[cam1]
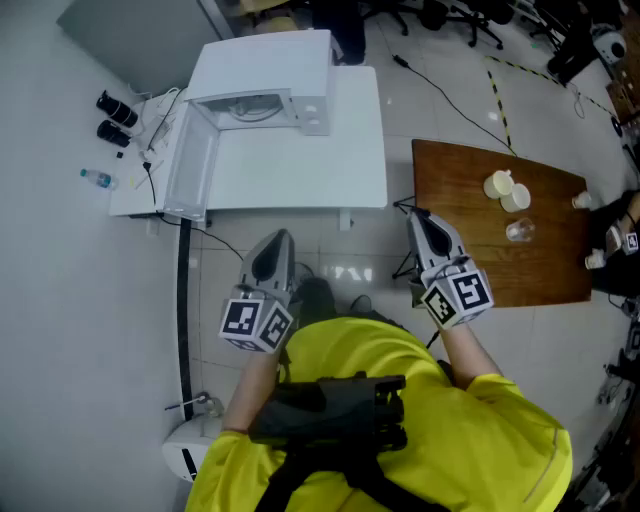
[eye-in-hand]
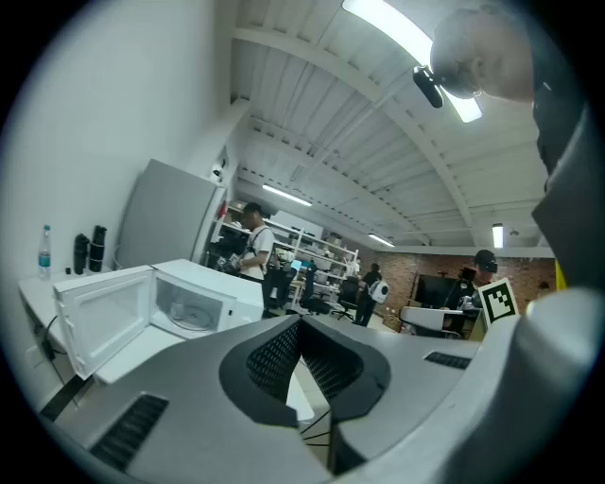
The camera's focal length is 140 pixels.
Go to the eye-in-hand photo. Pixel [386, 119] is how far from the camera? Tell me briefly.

The distance between the lens and pixel [386, 119] is 4.0 feet.

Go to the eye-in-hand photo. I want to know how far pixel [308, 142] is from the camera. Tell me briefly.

Seen from the camera, pixel [308, 142] lies at a depth of 6.6 feet.

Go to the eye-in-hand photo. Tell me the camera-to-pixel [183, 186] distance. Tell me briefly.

The estimated depth of pixel [183, 186] from the camera is 2.3 feet.

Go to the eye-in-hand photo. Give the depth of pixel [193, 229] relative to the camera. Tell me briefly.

Pixel [193, 229] appears at a camera distance of 2.5 feet.

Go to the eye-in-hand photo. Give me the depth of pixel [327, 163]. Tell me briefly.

The distance from the camera to pixel [327, 163] is 7.9 feet.

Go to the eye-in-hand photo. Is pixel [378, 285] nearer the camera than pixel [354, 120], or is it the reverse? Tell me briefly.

Weighing pixel [378, 285] against pixel [354, 120] for camera distance, the nearer is pixel [354, 120].

